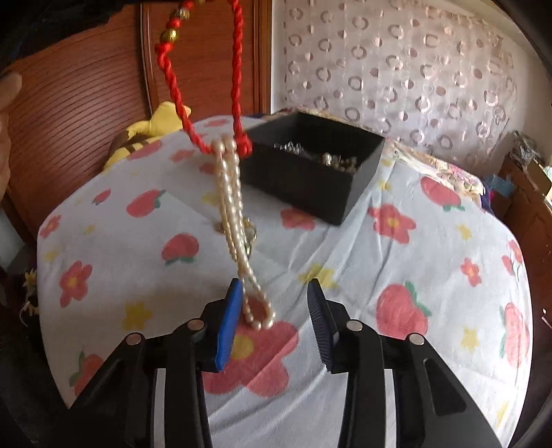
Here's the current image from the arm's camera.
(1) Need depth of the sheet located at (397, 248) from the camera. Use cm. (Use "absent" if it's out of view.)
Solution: Depth: 16.9 cm.
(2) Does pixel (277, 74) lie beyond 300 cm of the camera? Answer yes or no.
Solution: No.
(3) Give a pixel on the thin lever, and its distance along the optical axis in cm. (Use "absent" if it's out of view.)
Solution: absent
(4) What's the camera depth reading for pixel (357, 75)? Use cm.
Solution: I'd say 141.5 cm.
